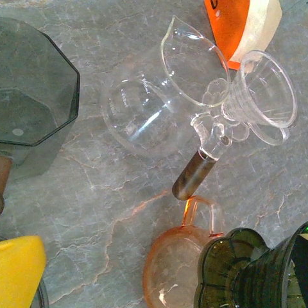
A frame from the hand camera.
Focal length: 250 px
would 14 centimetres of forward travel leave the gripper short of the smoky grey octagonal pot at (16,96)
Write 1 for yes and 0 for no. 0
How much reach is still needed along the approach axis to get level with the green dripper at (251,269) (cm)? About 4.9 centimetres
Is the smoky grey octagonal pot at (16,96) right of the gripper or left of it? Left
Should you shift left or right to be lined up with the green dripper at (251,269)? Right
